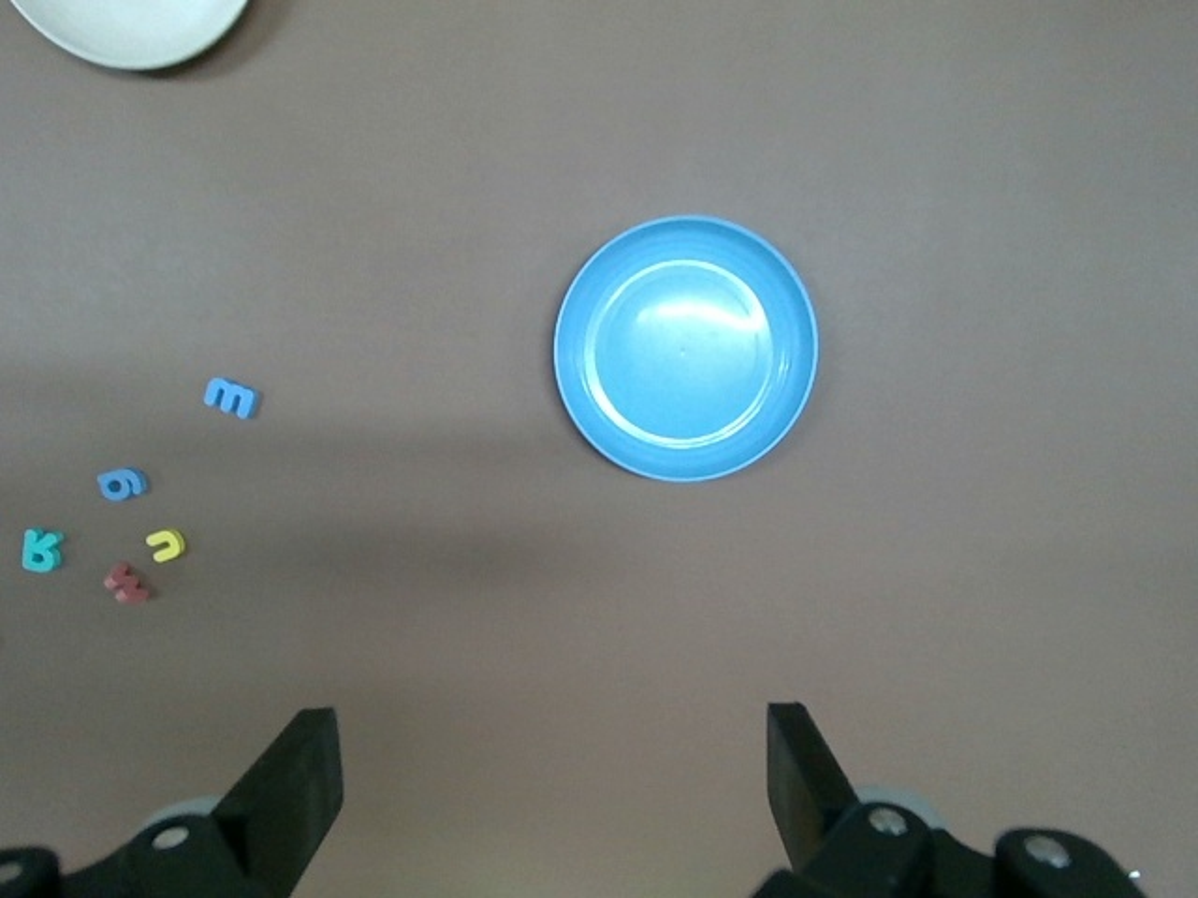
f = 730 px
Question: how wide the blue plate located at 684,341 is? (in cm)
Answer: 19.5

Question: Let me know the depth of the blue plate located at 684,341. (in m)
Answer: 0.557

